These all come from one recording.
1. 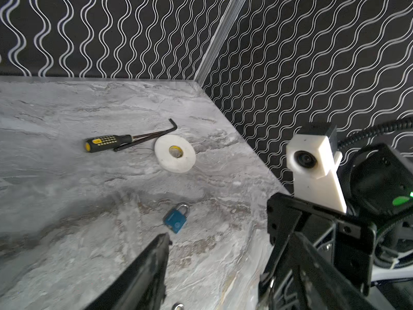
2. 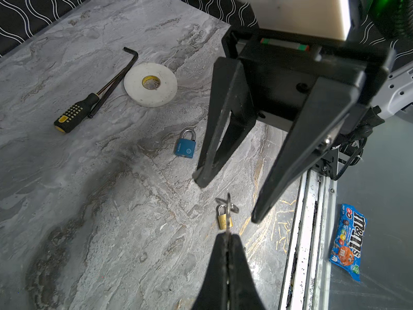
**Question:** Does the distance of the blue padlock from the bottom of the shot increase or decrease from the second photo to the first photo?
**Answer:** decrease

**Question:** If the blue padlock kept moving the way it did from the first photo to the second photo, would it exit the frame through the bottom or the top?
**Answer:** the top

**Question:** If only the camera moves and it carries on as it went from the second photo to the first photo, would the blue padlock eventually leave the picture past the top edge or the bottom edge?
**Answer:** the bottom edge

